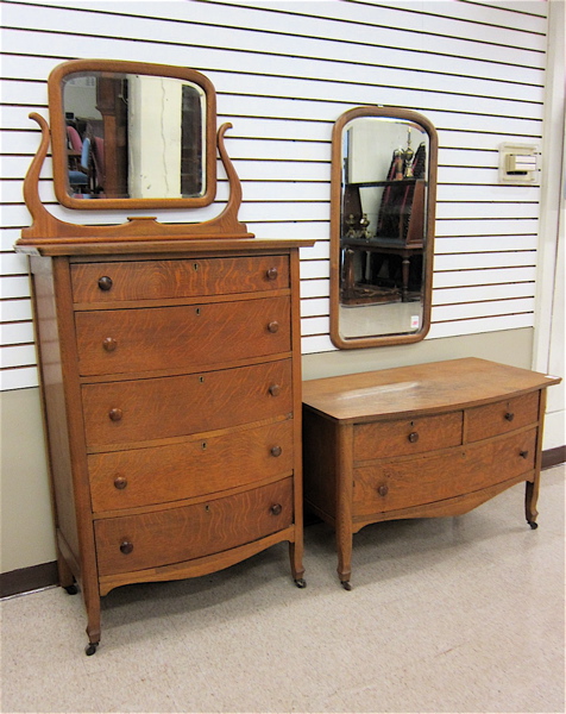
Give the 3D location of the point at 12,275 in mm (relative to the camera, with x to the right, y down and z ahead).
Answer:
(-1115, -336, 2607)

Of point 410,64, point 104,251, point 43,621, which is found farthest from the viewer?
point 410,64

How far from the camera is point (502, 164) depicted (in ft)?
12.2

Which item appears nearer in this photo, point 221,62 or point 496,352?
point 221,62

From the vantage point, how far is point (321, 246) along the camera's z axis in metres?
3.23

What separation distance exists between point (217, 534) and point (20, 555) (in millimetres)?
946

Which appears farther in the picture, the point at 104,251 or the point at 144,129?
the point at 144,129

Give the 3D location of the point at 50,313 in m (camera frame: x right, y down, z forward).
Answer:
(-0.85, -0.16, 2.31)

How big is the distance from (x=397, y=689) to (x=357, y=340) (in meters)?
1.73

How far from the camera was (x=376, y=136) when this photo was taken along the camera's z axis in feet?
10.7

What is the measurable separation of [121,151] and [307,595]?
207 cm

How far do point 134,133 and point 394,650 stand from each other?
7.65 ft

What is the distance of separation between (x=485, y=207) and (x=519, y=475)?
1566 millimetres

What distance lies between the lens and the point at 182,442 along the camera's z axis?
244cm

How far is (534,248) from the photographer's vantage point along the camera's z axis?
400 centimetres

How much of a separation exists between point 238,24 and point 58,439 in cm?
198

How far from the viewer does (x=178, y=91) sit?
2729 mm

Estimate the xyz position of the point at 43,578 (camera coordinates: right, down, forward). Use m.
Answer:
(-1.09, 1.01, 2.87)

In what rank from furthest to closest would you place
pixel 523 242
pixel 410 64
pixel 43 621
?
pixel 523 242 → pixel 410 64 → pixel 43 621

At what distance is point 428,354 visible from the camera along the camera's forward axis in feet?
12.2

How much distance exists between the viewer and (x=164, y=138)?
2732 millimetres

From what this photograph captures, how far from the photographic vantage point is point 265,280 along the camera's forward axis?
253cm
